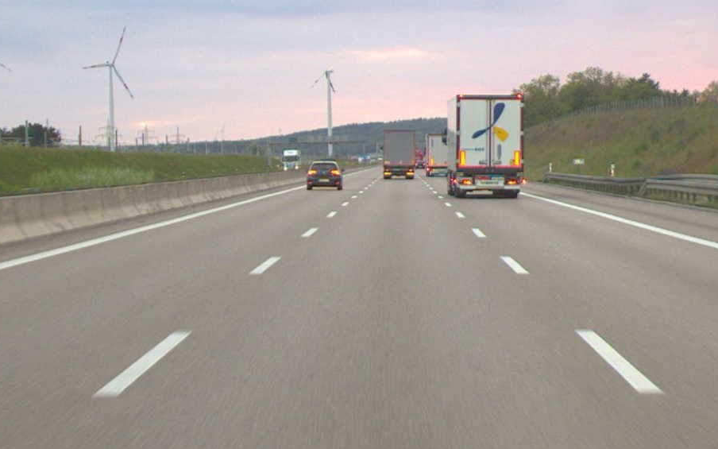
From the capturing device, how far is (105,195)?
192 ft

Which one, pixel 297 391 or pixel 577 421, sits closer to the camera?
pixel 577 421

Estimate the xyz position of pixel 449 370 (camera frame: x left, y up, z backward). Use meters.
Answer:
(-0.62, -0.99, -18.60)

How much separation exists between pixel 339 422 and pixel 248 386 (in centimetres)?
245

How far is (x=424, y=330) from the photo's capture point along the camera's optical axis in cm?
2314

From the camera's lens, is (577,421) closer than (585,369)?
Yes

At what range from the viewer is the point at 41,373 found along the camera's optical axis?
1821cm

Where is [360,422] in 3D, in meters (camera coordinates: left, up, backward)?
(0.00, -1.08, -15.07)

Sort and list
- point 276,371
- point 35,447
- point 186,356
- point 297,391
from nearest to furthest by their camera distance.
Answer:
point 35,447
point 297,391
point 276,371
point 186,356

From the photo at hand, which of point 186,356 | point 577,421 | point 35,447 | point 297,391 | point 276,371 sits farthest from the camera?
point 186,356

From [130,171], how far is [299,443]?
185ft

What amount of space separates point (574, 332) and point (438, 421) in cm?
795

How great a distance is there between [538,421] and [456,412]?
0.73 meters

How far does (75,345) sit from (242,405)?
5.18 m

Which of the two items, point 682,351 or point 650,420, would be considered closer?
point 650,420

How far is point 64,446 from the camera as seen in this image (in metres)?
13.8

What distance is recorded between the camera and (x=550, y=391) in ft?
55.9

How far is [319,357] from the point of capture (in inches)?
787

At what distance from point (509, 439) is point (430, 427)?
0.62 m

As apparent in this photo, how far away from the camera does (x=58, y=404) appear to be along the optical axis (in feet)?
52.7

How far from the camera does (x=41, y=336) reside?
22239mm

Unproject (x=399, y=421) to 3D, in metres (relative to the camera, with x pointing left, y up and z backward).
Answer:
(-0.22, -1.08, -15.05)

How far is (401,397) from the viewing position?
16.7 m
